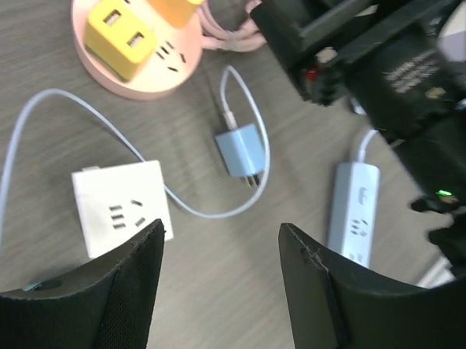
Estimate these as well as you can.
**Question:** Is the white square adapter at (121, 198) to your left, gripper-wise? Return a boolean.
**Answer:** True

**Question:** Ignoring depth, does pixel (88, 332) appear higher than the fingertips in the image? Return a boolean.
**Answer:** False.

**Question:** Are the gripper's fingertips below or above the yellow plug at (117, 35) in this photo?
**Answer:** In the photo, the gripper's fingertips are below the yellow plug at (117, 35).

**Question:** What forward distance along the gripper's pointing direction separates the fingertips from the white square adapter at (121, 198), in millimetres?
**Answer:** The white square adapter at (121, 198): 49mm.

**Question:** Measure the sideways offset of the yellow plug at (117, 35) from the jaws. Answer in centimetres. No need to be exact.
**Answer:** Maybe 7cm left.

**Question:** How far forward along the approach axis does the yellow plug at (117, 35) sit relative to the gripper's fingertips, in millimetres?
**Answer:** The yellow plug at (117, 35) is 118mm ahead.

